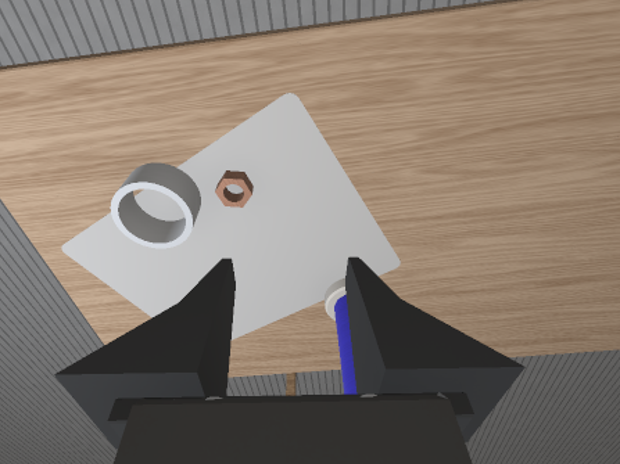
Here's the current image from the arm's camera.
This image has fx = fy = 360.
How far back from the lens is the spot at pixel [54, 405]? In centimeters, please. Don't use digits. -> two hundred eight centimetres
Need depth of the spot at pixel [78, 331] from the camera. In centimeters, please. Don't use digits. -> one hundred sixty-nine centimetres
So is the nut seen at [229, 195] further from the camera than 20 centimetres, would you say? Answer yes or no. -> yes
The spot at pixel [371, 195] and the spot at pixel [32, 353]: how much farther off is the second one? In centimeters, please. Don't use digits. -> one hundred thirty-two centimetres
